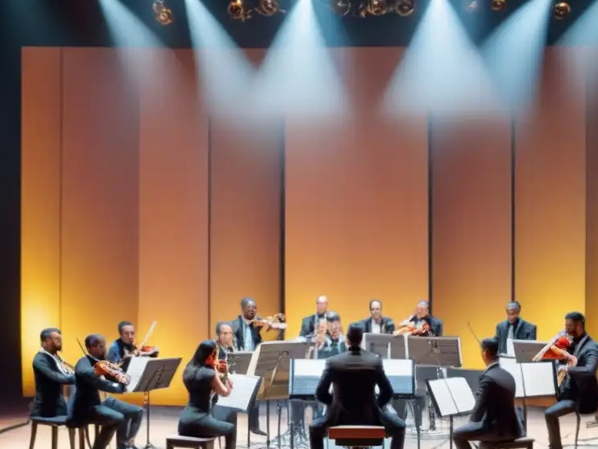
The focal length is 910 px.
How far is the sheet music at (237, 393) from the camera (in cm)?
631.2
